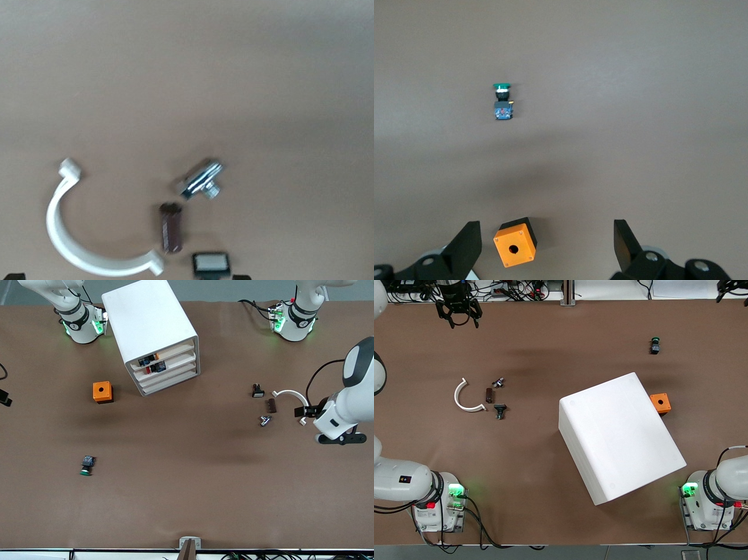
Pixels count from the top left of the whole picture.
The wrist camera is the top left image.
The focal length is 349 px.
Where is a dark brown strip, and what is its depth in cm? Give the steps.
Position in the image: (171, 228)
Opposite edges: (170, 203), (170, 253)
Apparent size = 253 − 203 = 50 px
True size ≈ 6.5 cm
Depth = focal length × true size ÷ apparent size = 349 × 6.5 ÷ 50 = 45.4 cm
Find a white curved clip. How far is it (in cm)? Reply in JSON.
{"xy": [70, 250], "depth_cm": 46.7}
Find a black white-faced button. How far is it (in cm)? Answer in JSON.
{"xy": [212, 265], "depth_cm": 45.7}
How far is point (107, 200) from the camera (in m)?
0.449
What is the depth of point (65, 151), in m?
0.423
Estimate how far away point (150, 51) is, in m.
0.372
